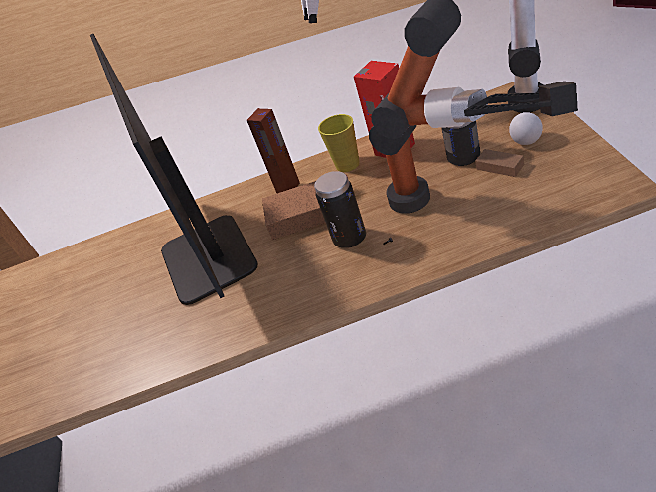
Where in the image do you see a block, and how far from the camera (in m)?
(559, 97), 0.951 m

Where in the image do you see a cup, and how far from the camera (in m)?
[340, 141], 1.384 m

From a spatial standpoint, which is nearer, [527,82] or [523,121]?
[523,121]

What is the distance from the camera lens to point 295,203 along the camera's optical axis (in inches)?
52.82

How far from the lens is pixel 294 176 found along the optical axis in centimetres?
144.2

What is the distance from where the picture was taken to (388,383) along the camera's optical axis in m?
1.782

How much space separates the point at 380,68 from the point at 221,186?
151.9 centimetres

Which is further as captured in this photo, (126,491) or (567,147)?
(126,491)

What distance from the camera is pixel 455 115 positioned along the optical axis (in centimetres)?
103.5

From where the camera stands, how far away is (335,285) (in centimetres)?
119.4

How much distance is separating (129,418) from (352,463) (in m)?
0.722

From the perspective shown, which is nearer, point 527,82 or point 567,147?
point 567,147

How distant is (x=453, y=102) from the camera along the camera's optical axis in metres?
1.032

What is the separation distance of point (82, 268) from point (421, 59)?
2.900 feet

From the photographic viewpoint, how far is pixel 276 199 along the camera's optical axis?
1370 millimetres

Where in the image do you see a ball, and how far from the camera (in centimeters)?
[525,128], 129.9 centimeters

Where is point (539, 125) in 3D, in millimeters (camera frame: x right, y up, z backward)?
(432, 246, -1303)

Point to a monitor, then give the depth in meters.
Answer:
(177,251), 1.383 meters

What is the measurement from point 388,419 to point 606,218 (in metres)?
0.828

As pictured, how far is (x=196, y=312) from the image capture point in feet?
4.080

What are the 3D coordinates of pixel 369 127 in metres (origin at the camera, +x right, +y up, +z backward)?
(0.091, 0.259, -1.411)
